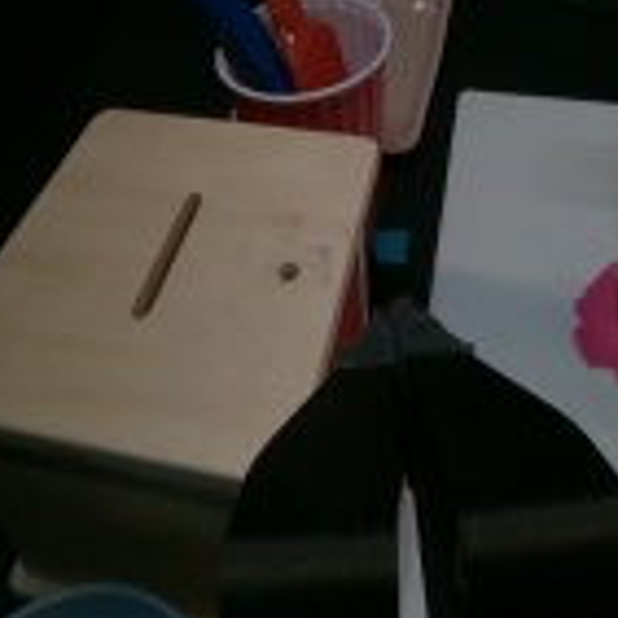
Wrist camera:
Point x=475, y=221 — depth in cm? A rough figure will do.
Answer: 45 cm
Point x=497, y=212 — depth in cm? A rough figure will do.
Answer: 45 cm
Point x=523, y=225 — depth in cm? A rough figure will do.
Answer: 44 cm
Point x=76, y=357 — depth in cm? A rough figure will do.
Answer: 27 cm
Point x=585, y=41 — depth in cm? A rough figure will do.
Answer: 55 cm
